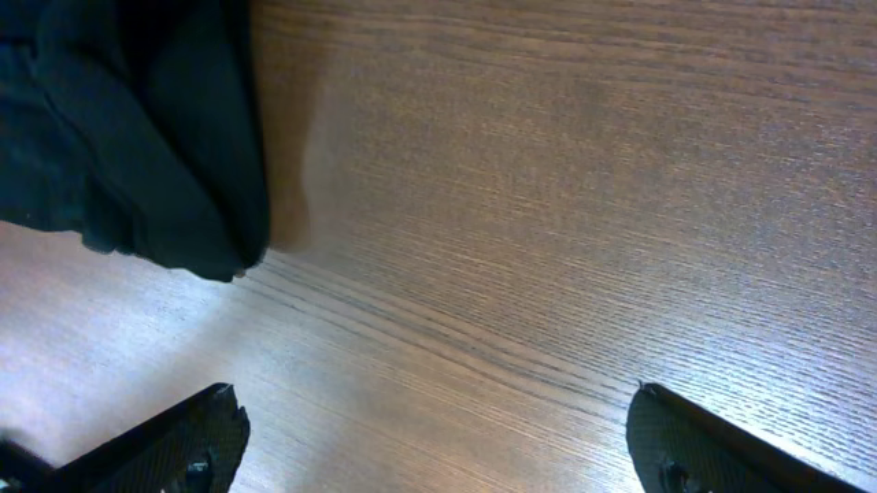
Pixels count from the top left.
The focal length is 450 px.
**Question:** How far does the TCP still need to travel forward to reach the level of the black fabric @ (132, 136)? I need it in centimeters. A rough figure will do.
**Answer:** 19

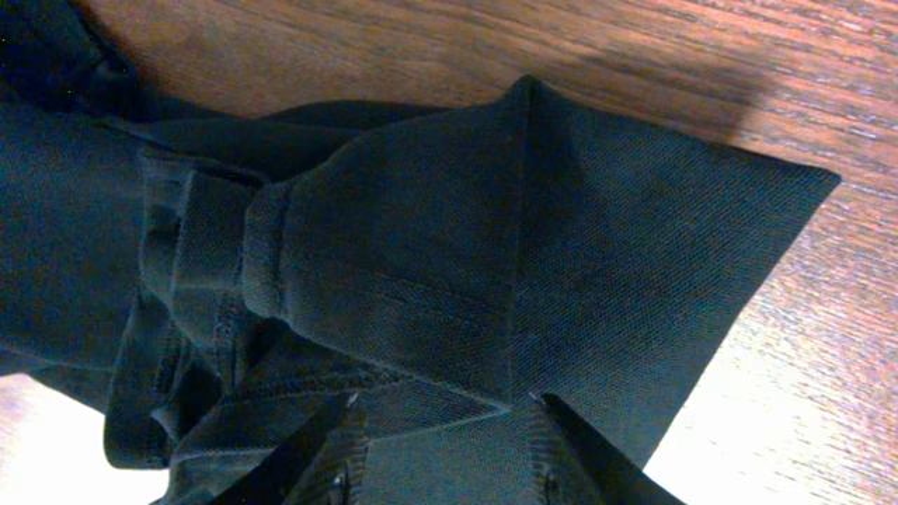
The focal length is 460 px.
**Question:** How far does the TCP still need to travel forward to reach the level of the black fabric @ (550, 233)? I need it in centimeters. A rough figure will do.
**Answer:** 3

